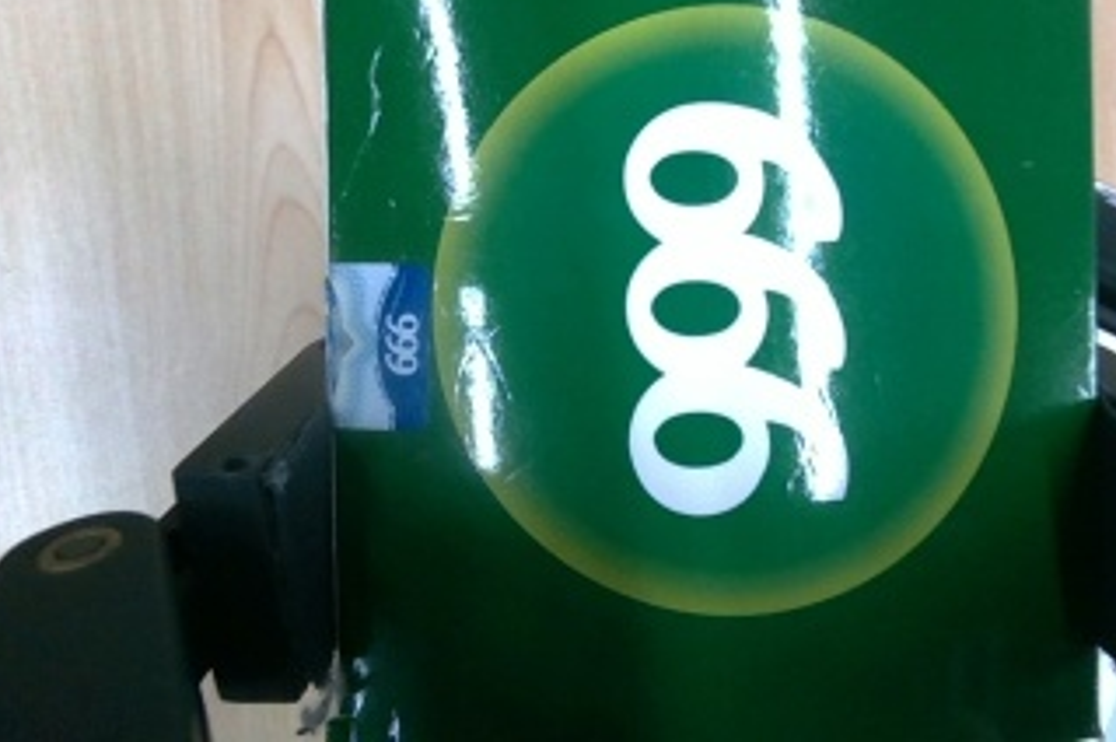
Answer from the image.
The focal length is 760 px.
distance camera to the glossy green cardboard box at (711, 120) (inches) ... 2.9
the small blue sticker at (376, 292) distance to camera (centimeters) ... 7.5
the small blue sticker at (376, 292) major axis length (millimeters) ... 16
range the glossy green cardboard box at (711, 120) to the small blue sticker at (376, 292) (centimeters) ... 3.7
